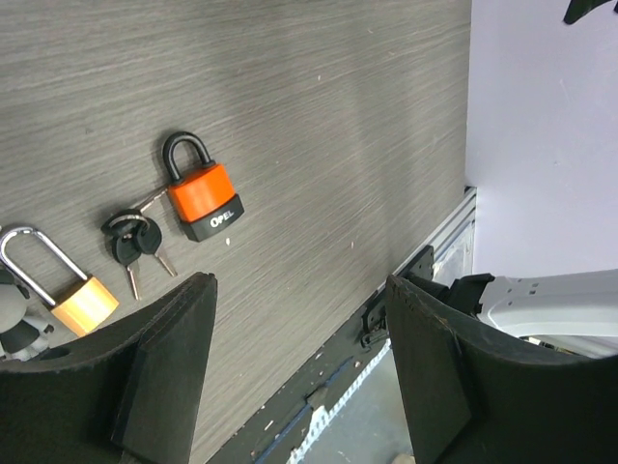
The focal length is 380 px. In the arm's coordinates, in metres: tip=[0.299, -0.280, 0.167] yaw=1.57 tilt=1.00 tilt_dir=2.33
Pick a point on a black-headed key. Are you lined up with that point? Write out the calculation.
Black-headed key: pixel (149, 236)
Going straight down, the gripper lands at: (138, 225)
Offset right in the picture: about 0.008 m
Offset up in the picture: about -0.009 m
Picture right, in the arm's axes = (cos(yaw), sin(yaw)) = (cos(1.57), sin(1.57)) = (0.001, 1.000)
Picture up, in the arm's axes = (-sin(yaw), cos(yaw)) = (-1.000, 0.001)
Move = offset right * picture right + offset up * picture up = 0.008 * (0.001, 1.000) + (-0.009) * (-1.000, 0.001) = (0.009, 0.008) m
Target = tip + move = (0.299, -0.280) + (0.009, 0.008) = (0.308, -0.272) m
Distance to move = sqrt(0.009^2 + 0.008^2) = 0.012 m
Lined up (within 0.02 m)? 0.012 < 0.02, so yes
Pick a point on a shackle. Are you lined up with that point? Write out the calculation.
Shackle: pixel (179, 137)
Going straight down, the gripper lands at: (138, 225)
Offset right in the picture: about 0.034 m
Offset up in the picture: about 0.053 m
Picture right, in the arm's axes = (cos(yaw), sin(yaw)) = (cos(1.57), sin(1.57)) = (0.001, 1.000)
Picture up, in the arm's axes = (-sin(yaw), cos(yaw)) = (-1.000, 0.001)
Move = offset right * picture right + offset up * picture up = 0.034 * (0.001, 1.000) + 0.053 * (-1.000, 0.001) = (-0.053, 0.034) m
Target = tip + move = (0.299, -0.280) + (-0.053, 0.034) = (0.246, -0.246) m
Distance to move = sqrt((-0.053)^2 + 0.034^2) = 0.063 m
Lined up (within 0.02 m)? 0.063 >= 0.02, so no
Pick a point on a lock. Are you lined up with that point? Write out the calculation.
Lock: pixel (89, 304)
Going straight down, the gripper lands at: (138, 225)
Offset right in the picture: about -0.034 m
Offset up in the picture: about -0.042 m
Picture right, in the arm's axes = (cos(yaw), sin(yaw)) = (cos(1.57), sin(1.57)) = (0.001, 1.000)
Picture up, in the arm's axes = (-sin(yaw), cos(yaw)) = (-1.000, 0.001)
Move = offset right * picture right + offset up * picture up = -0.034 * (0.001, 1.000) + (-0.042) * (-1.000, 0.001) = (0.042, -0.034) m
Target = tip + move = (0.299, -0.280) + (0.042, -0.034) = (0.341, -0.314) m
Distance to move = sqrt(0.042^2 + (-0.034)^2) = 0.054 m
Lined up (within 0.02 m)? 0.054 >= 0.02, so no
